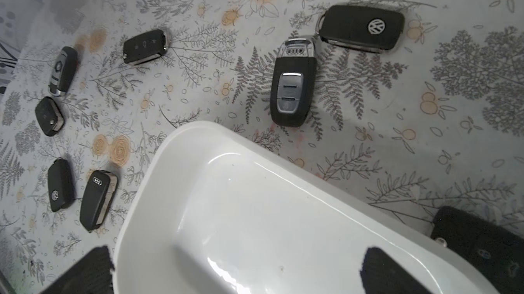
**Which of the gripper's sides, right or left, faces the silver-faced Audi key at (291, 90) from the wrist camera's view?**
right

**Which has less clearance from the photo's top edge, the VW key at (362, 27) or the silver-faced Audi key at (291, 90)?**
the VW key

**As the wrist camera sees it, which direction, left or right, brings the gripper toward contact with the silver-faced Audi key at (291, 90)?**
right

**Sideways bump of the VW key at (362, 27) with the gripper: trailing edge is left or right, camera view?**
left

